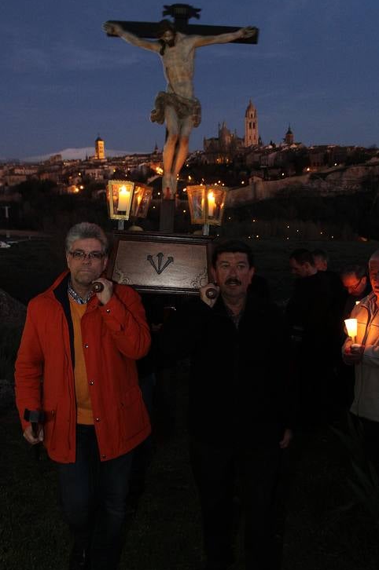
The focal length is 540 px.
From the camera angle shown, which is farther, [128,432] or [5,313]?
[5,313]

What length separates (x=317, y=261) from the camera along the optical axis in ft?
20.6

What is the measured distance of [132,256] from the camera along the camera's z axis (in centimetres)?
533

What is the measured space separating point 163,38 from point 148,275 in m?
3.13

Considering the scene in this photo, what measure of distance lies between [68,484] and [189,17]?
585 centimetres

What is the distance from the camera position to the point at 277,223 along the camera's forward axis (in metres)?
45.0

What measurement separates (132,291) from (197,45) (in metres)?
4.49

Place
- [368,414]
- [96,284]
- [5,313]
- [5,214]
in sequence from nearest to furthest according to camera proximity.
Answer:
[96,284] → [368,414] → [5,313] → [5,214]

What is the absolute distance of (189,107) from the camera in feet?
21.1

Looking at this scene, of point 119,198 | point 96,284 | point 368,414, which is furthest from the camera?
point 119,198

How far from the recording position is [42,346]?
3240 millimetres

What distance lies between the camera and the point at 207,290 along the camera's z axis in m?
3.15

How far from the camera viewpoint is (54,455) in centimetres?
320

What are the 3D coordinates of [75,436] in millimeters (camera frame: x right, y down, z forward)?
(-665, 884, 3172)

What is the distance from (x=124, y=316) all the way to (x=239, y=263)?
2.41 feet

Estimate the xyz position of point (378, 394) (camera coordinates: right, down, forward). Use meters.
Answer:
(1.42, 0.82, 4.06)

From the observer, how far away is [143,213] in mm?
6057

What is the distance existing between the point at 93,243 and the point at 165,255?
2211mm

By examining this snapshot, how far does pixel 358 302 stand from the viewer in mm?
4296

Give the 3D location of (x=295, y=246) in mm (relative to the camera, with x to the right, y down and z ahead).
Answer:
(6206, -2245, 31281)

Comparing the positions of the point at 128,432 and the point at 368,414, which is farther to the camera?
the point at 368,414

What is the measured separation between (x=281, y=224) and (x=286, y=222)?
1.83 m

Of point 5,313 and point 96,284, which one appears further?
point 5,313
